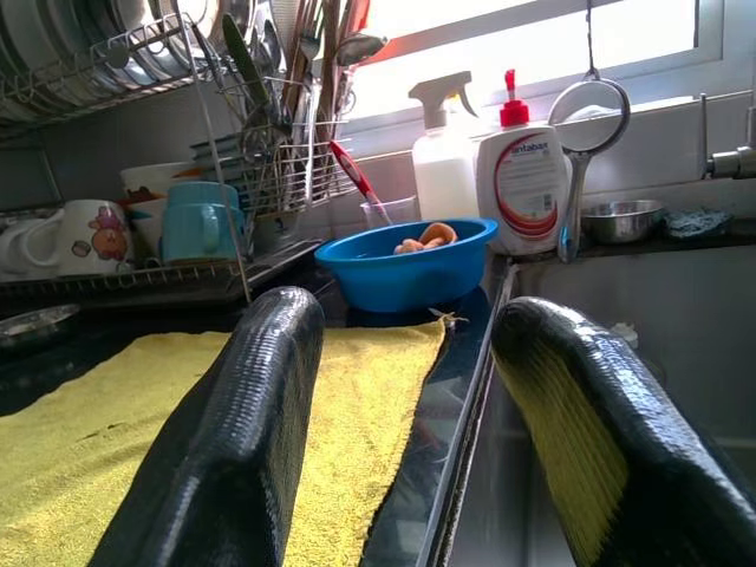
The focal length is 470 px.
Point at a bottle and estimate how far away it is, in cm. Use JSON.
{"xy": [523, 180], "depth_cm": 49.3}
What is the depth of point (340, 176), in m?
0.55
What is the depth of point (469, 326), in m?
0.34
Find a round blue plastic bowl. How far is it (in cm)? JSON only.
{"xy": [461, 260], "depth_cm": 37.7}
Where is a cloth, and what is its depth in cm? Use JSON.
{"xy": [75, 448], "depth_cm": 26.5}
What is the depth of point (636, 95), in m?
0.55
